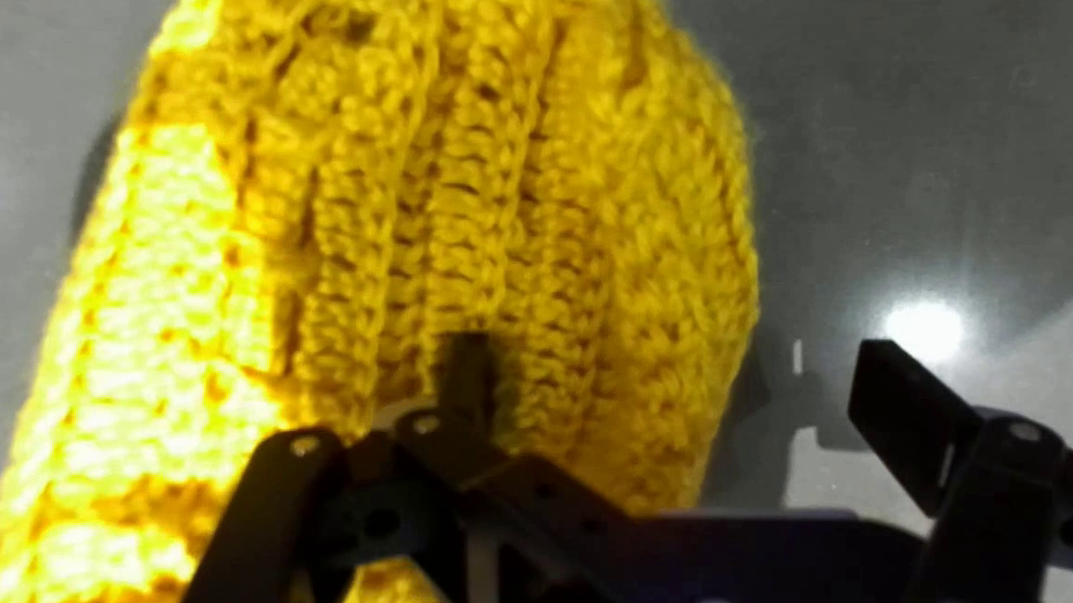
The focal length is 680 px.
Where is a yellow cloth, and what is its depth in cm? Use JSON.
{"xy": [427, 162], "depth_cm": 13.6}
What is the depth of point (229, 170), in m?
0.130
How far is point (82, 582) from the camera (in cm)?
12.3
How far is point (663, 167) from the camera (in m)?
0.137
